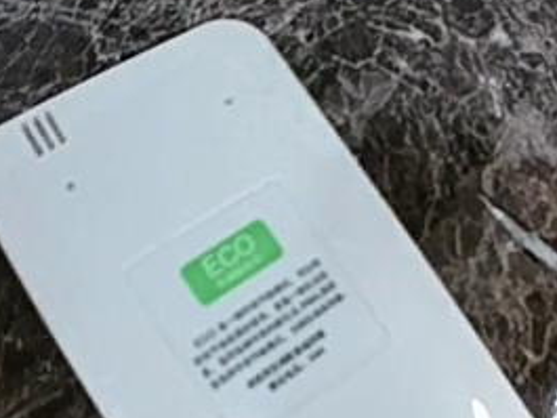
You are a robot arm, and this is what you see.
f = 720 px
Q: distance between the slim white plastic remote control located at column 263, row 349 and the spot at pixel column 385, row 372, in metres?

~0.018 metres

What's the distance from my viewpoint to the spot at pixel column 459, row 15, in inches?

~6.1 inches

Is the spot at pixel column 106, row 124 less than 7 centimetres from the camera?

no

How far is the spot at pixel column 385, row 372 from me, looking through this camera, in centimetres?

~10.4 centimetres

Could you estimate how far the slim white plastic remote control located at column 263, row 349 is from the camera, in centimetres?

~10.2 centimetres

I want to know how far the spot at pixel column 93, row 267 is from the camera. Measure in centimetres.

~10.3 centimetres

